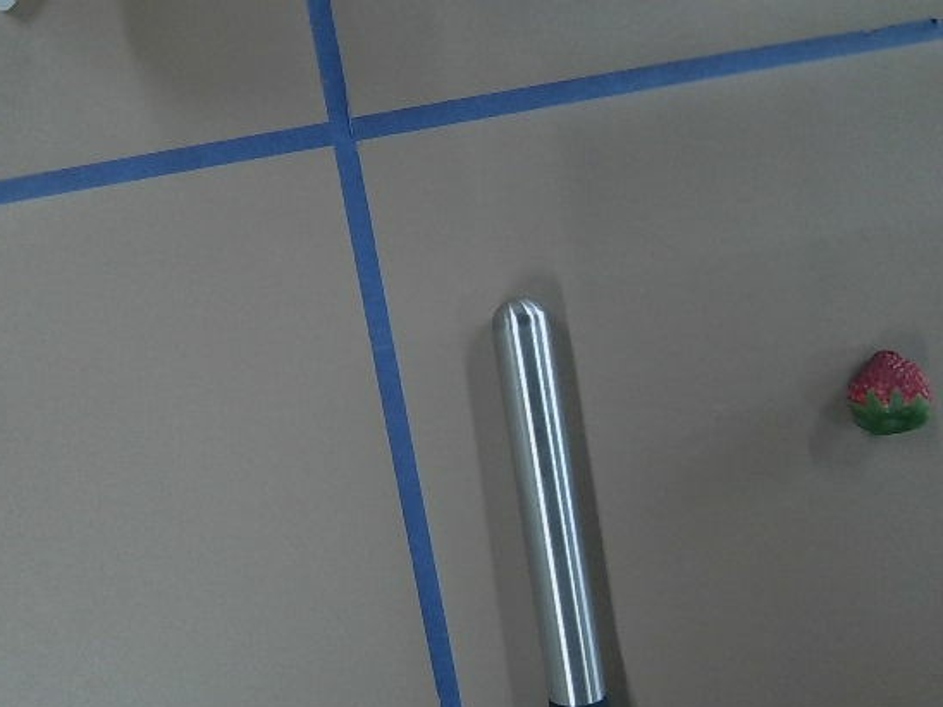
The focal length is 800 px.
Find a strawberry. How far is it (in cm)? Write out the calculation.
Pixel: (887, 391)
Edges: (876, 354), (900, 433)
Size in the image = sqrt((900 - 876)^2 + (433 - 354)^2) = 83 px
True size ≈ 3.6 cm
Distance from the camera = focal length * true size / size in the image = 800 * 3.6 / 83 = 34.7 cm
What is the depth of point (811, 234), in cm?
35.1
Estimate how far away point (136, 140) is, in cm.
33.6
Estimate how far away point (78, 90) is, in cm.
33.4
